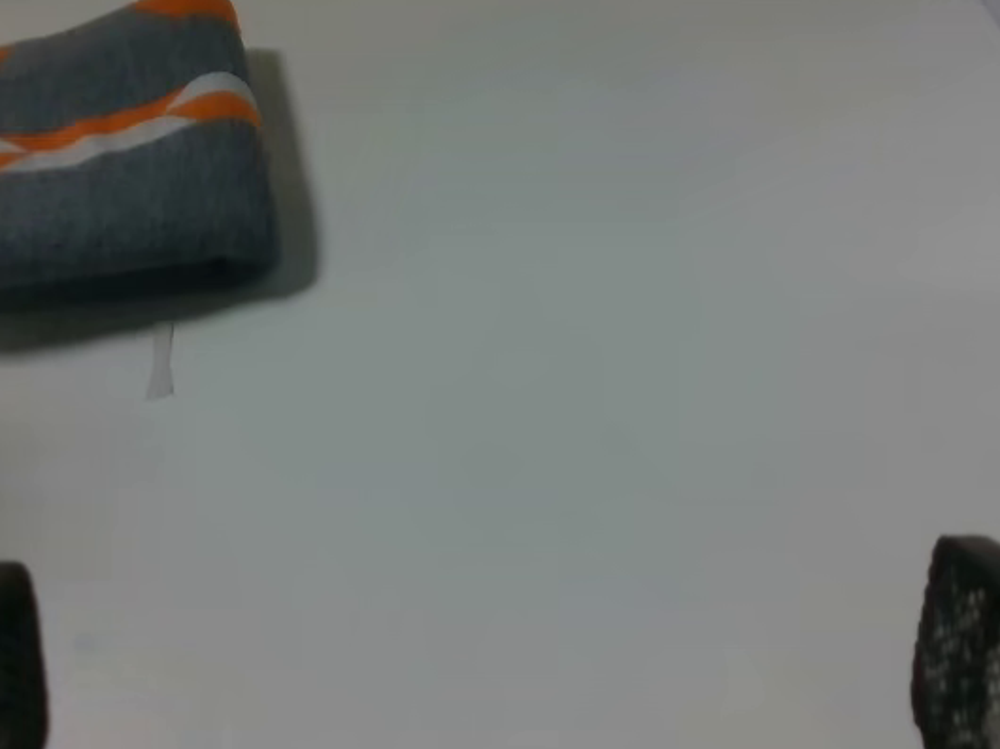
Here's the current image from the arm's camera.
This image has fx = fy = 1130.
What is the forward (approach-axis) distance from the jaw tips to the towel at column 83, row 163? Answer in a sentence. The forward offset of the towel from the gripper's fingertips along the tool axis is 0.398 m.
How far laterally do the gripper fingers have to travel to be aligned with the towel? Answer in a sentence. I need to move sideways to line up with the towel, and the move is 0.158 m left.
